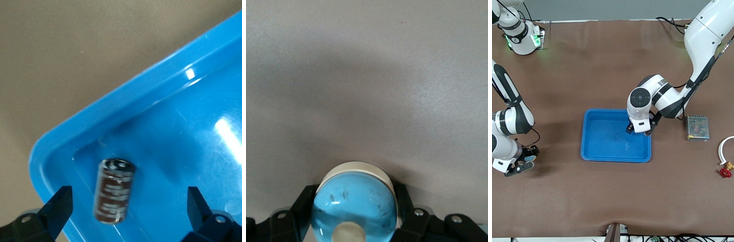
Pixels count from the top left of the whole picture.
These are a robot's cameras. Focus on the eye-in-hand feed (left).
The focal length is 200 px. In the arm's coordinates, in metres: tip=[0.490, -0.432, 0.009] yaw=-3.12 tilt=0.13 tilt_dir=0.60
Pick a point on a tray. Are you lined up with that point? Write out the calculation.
Tray: at (146, 85)
Where the gripper would land: (129, 197)
Error right in the image ≈ 0.017 m
Error up in the image ≈ 0.091 m
Image right, in the arm's axes = (cos(yaw), sin(yaw)) = (cos(-3.12), sin(-3.12)) = (-1.000, -0.022)
Image up, in the arm's axes = (-sin(yaw), cos(yaw)) = (0.022, -1.000)
Move = error right * image right + error up * image up = 0.017 * (-1.000, -0.022) + 0.091 * (0.022, -1.000) = (-0.015, -0.091) m
New position = tip + move = (0.490, -0.432) + (-0.015, -0.091) = (0.475, -0.523) m
Distance to move = sqrt((-0.015)^2 + (-0.091)^2) = 0.092 m
Lined up (within 0.02 m)? 0.092 >= 0.02, so no
